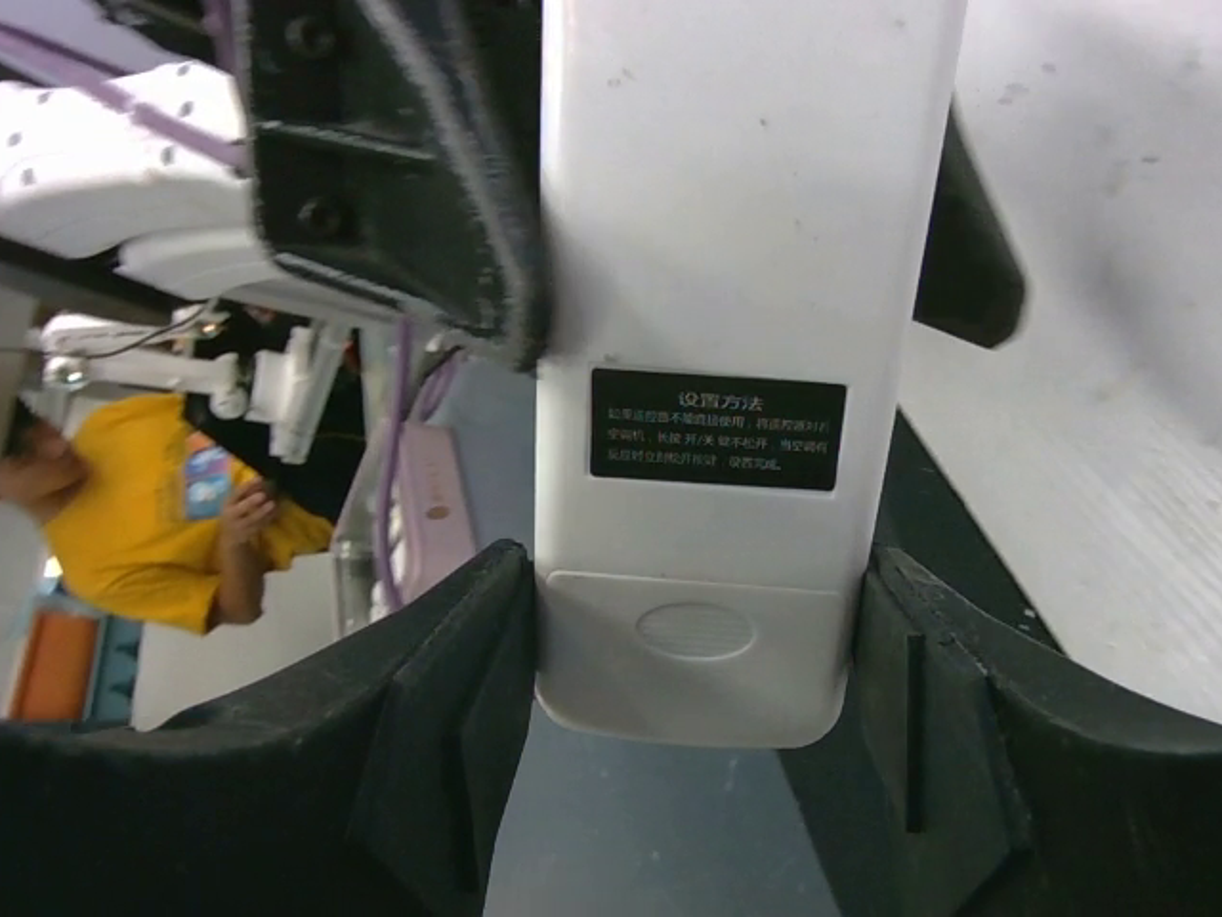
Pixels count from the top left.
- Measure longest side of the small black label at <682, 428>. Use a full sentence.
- Based on the photo, the length of the small black label at <682, 428> is estimated at 3.6cm.
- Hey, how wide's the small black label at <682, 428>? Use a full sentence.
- The real width of the small black label at <682, 428> is roughly 1.6cm.
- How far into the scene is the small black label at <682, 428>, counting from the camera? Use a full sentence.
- The small black label at <682, 428> sits 12.2cm from the camera.
